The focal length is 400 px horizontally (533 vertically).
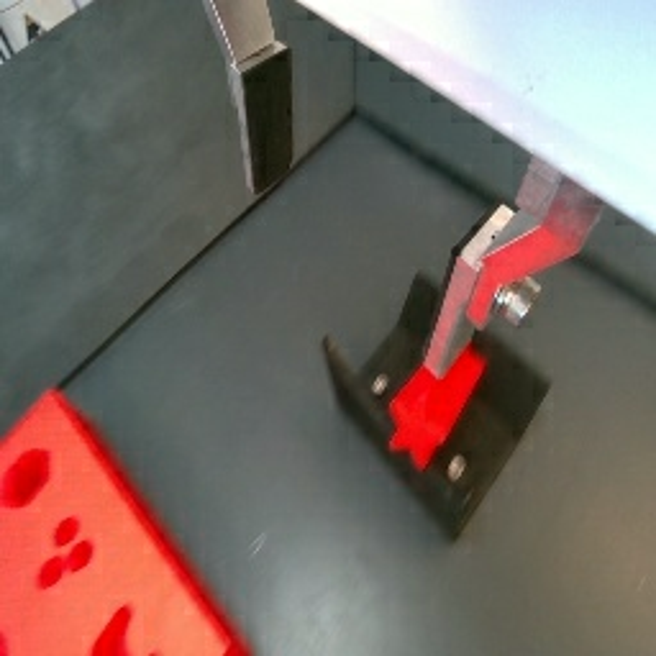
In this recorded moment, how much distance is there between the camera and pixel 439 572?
273 mm

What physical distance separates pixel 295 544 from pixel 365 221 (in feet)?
0.822

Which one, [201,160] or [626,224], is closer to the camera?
[626,224]

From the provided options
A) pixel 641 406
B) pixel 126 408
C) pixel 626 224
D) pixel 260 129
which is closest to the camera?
pixel 260 129

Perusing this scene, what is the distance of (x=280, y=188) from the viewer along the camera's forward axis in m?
0.471

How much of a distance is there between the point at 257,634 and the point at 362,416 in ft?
0.442

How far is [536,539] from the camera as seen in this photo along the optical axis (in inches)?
10.68

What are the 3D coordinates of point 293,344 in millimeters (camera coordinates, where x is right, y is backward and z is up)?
(-25, -374, -10)

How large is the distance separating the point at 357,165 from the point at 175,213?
0.208 meters

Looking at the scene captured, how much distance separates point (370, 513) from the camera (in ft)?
0.978

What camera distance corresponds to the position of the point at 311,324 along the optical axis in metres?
0.381

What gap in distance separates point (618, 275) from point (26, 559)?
48.5 cm

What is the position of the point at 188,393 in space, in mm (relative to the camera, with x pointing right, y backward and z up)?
(-122, -372, -43)

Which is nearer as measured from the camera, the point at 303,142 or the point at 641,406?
the point at 641,406

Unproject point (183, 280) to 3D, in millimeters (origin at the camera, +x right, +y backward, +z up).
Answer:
(-149, -435, 41)

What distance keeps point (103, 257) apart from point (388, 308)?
0.287 m

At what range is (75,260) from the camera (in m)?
0.394

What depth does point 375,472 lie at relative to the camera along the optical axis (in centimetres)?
31.0

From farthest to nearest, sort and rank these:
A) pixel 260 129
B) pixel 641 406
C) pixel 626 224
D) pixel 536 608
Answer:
pixel 626 224, pixel 641 406, pixel 536 608, pixel 260 129

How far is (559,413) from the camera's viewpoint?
304 mm

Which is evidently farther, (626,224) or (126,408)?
(126,408)

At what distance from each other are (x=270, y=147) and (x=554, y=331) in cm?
29.0

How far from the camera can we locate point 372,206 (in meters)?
0.433
